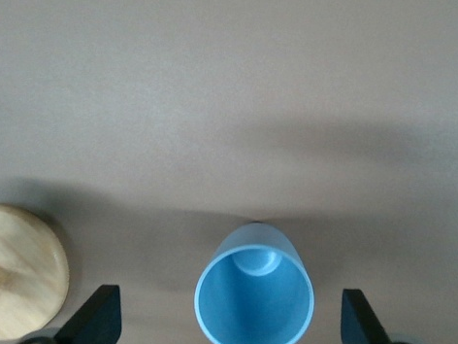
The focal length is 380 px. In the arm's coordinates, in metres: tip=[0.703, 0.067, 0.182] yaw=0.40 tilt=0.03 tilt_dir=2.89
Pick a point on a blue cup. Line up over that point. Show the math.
Blue cup: at (253, 298)
Spot straight below the gripper: (245, 245)
Error right in the image: about 0.003 m
Error up in the image: about -0.060 m
Image right, in the arm's axes = (cos(yaw), sin(yaw)) = (cos(0.40), sin(0.40)) = (0.921, 0.389)
Image up, in the arm's axes = (-sin(yaw), cos(yaw)) = (-0.389, 0.921)
Move = error right * image right + error up * image up = 0.003 * (0.921, 0.389) + (-0.060) * (-0.389, 0.921) = (0.026, -0.054) m
Target = tip + move = (0.703, 0.067) + (0.026, -0.054) = (0.729, 0.013) m
Distance to move = sqrt(0.026^2 + (-0.054)^2) = 0.060 m
Already lined up (within 0.02 m)? 0.060 >= 0.02, so no
